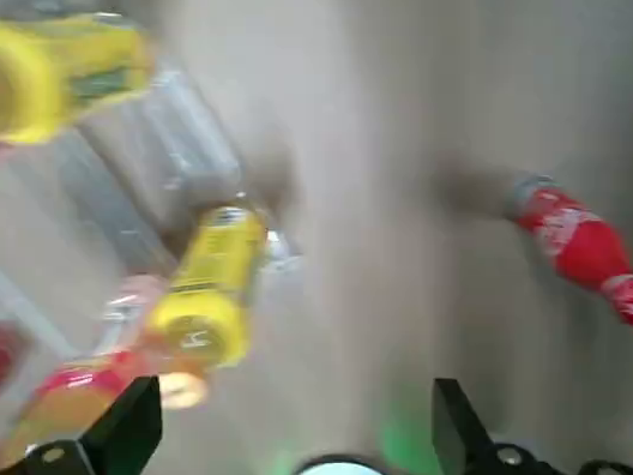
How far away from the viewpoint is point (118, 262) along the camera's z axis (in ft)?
1.631

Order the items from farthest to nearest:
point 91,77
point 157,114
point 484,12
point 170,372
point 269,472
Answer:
point 269,472, point 157,114, point 484,12, point 91,77, point 170,372

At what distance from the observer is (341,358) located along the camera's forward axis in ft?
1.799

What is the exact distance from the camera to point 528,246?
0.472m

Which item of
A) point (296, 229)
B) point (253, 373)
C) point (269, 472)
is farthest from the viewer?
point (269, 472)

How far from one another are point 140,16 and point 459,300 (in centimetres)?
41.3

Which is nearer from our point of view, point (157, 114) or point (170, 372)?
point (170, 372)

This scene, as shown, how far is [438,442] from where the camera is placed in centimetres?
12.8

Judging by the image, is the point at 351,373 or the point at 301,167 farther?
the point at 351,373

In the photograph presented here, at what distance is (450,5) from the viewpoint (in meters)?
0.373

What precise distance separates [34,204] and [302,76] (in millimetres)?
301

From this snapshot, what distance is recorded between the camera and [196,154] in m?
0.440

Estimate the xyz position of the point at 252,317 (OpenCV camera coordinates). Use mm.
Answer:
(-72, 90, 525)

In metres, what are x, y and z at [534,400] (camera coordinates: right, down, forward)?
(0.270, 0.202, 0.570)

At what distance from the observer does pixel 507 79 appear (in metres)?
0.398

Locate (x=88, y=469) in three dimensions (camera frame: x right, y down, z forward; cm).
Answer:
(-4.6, 4.6, 9.3)

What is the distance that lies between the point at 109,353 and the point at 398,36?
0.334 meters

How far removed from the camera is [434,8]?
375mm

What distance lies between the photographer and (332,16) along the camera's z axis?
0.381m

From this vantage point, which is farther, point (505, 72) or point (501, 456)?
point (505, 72)

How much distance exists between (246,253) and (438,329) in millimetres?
248

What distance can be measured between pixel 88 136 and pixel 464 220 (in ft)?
1.215

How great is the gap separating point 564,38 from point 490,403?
1.380 feet
